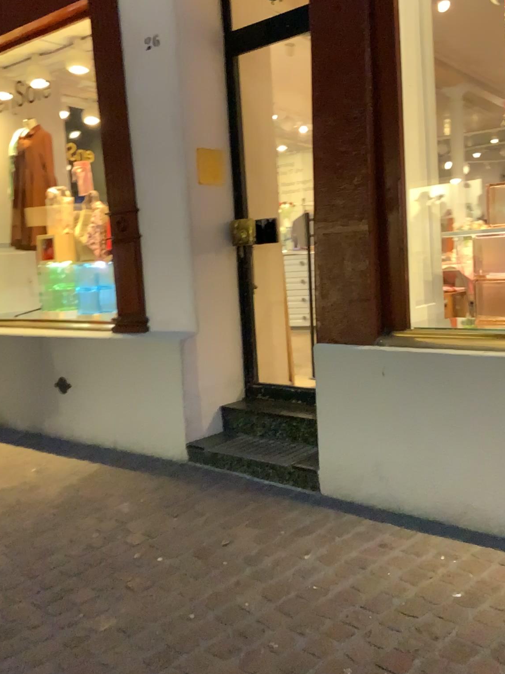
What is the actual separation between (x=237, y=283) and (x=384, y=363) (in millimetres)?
1535

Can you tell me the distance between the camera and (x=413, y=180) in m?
3.06

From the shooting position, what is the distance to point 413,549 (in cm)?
265

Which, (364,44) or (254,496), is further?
(254,496)

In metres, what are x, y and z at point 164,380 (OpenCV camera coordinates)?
(-0.49, 0.24, 3.98)

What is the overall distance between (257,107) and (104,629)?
3166 mm

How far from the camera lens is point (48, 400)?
476 centimetres

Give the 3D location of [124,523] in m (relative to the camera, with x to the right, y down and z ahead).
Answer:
(-0.55, 0.81, 3.13)

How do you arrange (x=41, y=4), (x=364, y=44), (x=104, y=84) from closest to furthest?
(x=364, y=44), (x=104, y=84), (x=41, y=4)

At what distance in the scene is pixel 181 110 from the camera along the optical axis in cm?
390

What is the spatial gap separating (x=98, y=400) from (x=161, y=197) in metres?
1.33

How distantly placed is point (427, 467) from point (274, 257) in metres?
1.82

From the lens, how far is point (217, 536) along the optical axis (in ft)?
9.56

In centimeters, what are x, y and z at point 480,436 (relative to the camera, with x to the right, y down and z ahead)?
(88, 38, 275)

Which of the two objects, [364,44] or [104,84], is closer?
[364,44]

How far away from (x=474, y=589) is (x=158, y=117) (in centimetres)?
288

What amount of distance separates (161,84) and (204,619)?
282 centimetres

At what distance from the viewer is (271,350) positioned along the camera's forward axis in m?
4.43

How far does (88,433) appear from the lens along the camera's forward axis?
4491 millimetres

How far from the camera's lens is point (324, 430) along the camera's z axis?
123 inches

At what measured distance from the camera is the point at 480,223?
301 cm

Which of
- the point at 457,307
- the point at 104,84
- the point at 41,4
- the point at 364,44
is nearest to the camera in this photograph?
the point at 364,44

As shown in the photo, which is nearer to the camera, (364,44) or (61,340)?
(364,44)
